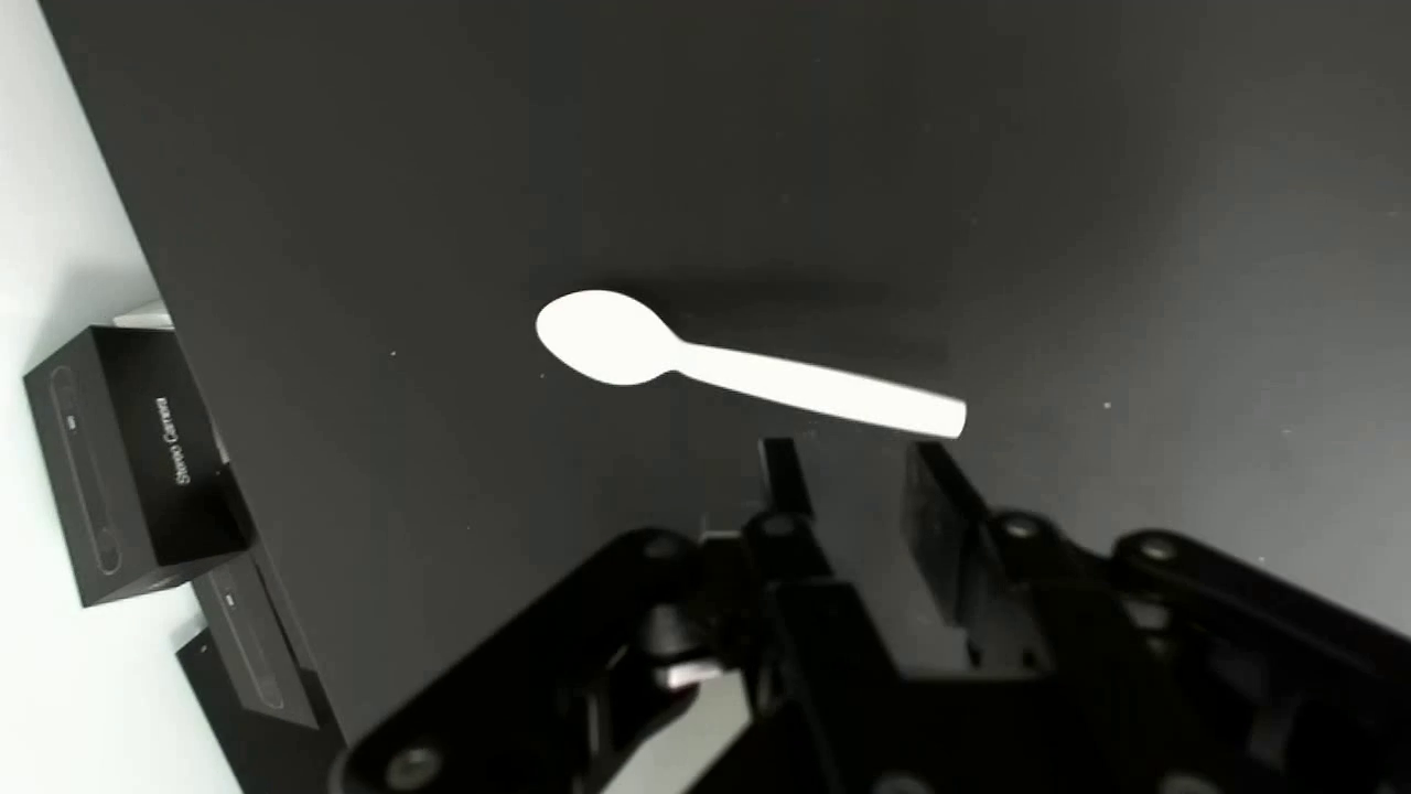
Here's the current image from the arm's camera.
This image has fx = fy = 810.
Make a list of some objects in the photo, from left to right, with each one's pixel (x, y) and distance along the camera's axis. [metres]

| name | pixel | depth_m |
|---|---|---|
| black camera box | [130, 453] | 0.618 |
| black camera box | [248, 635] | 0.726 |
| white plastic spoon | [604, 336] | 0.277 |

